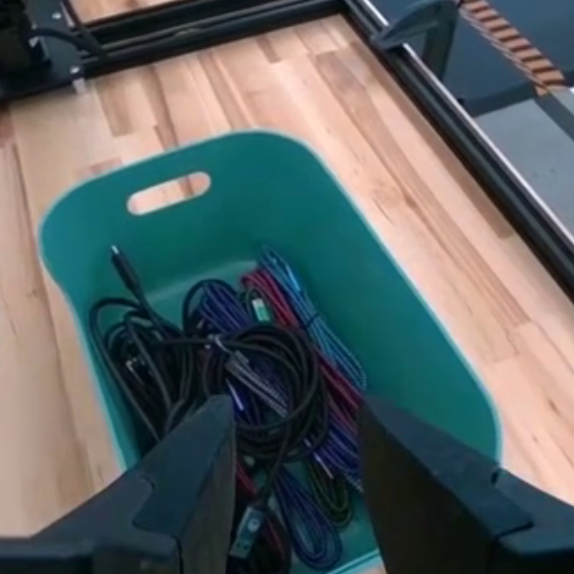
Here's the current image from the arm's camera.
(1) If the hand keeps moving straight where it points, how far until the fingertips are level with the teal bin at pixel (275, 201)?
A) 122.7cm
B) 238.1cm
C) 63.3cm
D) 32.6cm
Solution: D
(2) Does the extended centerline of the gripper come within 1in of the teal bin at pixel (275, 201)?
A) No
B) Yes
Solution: B
